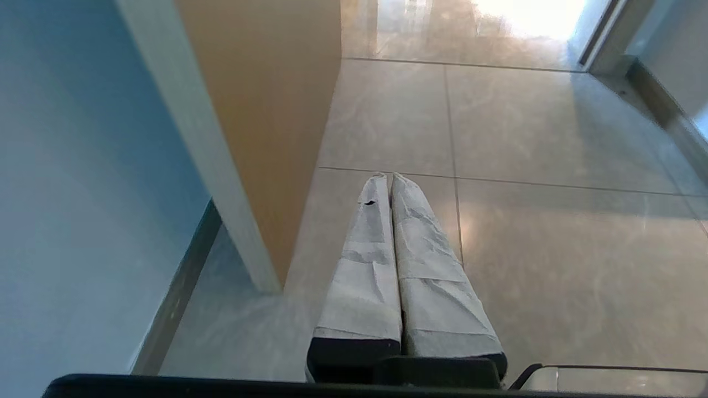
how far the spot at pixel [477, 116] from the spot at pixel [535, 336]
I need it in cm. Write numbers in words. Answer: seventy-four centimetres
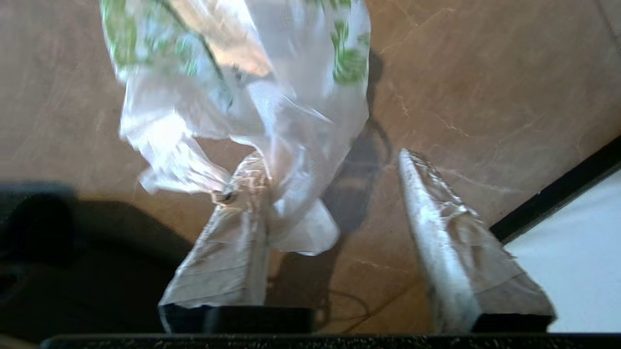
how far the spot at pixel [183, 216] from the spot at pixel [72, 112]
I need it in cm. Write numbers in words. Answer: twenty-two centimetres
